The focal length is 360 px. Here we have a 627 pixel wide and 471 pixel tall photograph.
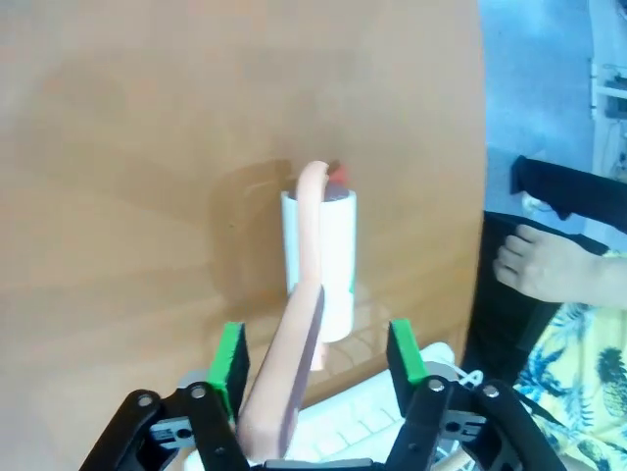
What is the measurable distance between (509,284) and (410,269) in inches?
7.44

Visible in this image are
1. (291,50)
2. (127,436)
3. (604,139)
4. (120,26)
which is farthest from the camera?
(604,139)

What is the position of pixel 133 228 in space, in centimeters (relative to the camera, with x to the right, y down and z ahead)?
(-10.6, -0.8, 19.2)

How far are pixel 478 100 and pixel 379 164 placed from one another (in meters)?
0.130

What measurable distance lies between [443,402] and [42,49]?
0.790ft

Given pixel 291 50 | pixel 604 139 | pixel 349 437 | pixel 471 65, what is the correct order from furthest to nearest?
pixel 604 139 > pixel 349 437 > pixel 471 65 > pixel 291 50

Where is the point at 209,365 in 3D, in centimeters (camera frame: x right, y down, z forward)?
(-7.8, 9.3, 24.8)

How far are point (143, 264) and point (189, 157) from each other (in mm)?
71

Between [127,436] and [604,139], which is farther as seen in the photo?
[604,139]

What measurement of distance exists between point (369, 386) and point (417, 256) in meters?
0.135

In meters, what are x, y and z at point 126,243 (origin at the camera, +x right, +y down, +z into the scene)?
(-0.112, 0.002, 0.193)

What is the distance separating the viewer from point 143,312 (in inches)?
8.32

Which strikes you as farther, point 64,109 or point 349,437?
point 349,437

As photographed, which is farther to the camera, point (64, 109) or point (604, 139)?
point (604, 139)

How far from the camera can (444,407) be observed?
0.088 m

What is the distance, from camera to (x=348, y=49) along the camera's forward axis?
0.216 m

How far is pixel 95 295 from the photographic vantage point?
7.58 inches

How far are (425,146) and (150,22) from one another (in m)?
0.222

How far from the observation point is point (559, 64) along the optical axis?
1588 mm

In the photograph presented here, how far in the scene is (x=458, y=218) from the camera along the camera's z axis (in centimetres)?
32.4

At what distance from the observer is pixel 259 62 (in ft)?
0.634

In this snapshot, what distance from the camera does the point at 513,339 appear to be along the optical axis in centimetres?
46.8

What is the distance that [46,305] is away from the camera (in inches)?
6.99
